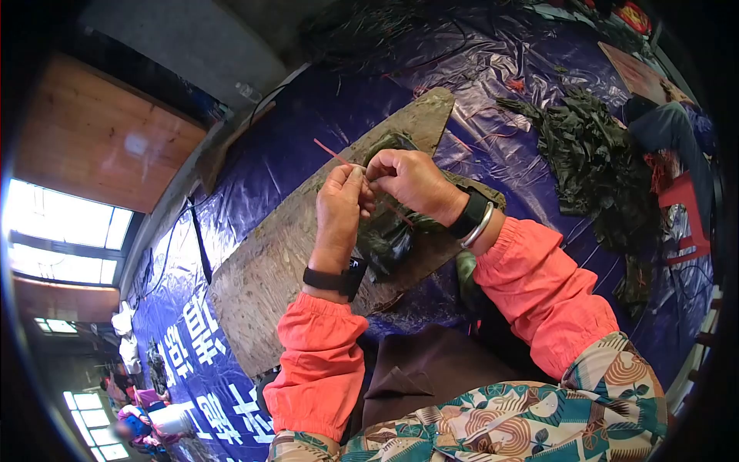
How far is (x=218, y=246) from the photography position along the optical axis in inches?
43.22

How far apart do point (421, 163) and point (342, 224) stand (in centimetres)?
12.0

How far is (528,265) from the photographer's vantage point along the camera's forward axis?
0.223 metres

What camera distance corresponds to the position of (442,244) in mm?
383

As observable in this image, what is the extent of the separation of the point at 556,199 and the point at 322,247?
0.807 m

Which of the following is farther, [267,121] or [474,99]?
[267,121]

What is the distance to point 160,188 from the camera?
122.3cm

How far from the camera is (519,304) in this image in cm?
23.5

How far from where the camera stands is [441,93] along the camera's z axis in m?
0.430

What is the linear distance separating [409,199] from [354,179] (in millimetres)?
88

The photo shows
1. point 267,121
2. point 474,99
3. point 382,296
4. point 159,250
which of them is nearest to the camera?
point 382,296

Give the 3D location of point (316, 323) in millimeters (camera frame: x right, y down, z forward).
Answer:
(-66, 113, 269)

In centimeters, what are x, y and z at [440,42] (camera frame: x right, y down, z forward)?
(33.5, -91.0, 83.6)

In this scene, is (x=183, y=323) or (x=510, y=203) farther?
(x=183, y=323)

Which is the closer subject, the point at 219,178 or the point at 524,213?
the point at 524,213

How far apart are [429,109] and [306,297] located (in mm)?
416

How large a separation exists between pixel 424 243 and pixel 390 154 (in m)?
0.169

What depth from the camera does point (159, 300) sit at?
4.362 feet

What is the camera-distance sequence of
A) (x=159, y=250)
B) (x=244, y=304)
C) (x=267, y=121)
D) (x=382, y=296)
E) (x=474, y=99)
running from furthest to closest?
(x=159, y=250) → (x=267, y=121) → (x=474, y=99) → (x=244, y=304) → (x=382, y=296)

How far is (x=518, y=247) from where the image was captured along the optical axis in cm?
22.9

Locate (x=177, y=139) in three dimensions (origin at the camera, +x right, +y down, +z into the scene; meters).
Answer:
(-1.247, -0.591, 1.055)

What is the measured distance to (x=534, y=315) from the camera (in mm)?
232

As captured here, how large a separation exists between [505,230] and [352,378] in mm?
280
